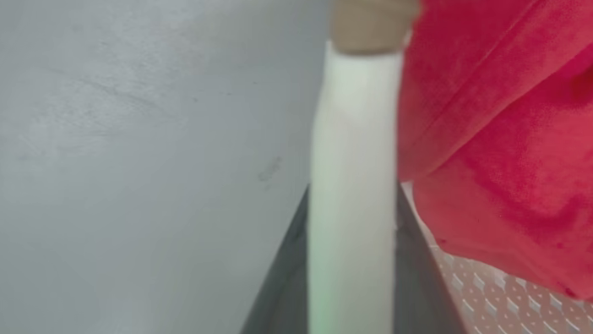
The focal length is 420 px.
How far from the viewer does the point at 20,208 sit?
0.269 metres

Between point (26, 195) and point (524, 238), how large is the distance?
268 mm

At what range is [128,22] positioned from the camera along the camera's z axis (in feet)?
0.706

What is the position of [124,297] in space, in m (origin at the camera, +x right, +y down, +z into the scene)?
(-0.112, 0.086, 0.297)

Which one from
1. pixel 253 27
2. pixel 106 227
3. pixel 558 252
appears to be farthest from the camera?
pixel 106 227

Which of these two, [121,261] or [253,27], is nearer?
[253,27]

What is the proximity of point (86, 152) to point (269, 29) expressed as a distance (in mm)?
124

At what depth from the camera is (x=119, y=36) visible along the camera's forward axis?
21.8 centimetres

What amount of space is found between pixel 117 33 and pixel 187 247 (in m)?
0.131

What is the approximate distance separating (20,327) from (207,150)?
0.198 m

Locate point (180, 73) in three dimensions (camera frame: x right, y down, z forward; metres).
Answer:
(-0.059, -0.048, 0.224)

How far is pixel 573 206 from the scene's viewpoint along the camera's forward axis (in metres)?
0.139

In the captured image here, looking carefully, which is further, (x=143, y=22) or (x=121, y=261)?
(x=121, y=261)

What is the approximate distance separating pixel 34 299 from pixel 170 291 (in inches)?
3.52

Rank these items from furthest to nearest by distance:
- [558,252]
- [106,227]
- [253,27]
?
[106,227] > [253,27] > [558,252]

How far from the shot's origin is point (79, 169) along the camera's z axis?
0.253m

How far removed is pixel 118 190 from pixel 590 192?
24.1cm

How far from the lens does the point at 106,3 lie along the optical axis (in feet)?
0.693

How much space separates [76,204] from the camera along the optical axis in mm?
265

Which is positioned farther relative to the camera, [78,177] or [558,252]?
[78,177]

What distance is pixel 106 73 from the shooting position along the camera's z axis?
0.740ft

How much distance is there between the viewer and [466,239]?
168mm

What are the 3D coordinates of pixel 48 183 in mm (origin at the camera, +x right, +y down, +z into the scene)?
(-140, 9, 259)
